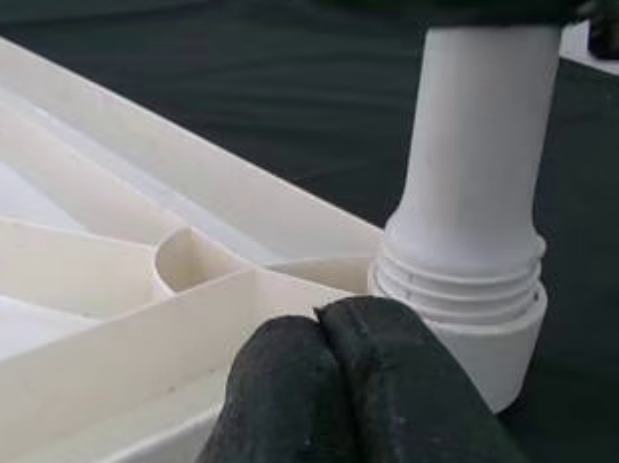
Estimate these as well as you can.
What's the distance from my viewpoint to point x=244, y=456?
The distance from the camera to point x=244, y=456 is 2.7 inches.
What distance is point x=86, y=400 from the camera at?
The distance from the camera to point x=86, y=400 is 8.7 inches.
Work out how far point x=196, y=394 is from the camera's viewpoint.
Looking through the camera, point x=196, y=394 is about 9.4 inches away.
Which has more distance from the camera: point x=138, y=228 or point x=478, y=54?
Of point x=478, y=54 and point x=138, y=228, the one farther from the camera is point x=138, y=228.
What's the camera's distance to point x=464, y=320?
Relative to the camera, point x=464, y=320 sits at a depth of 9.4 inches.
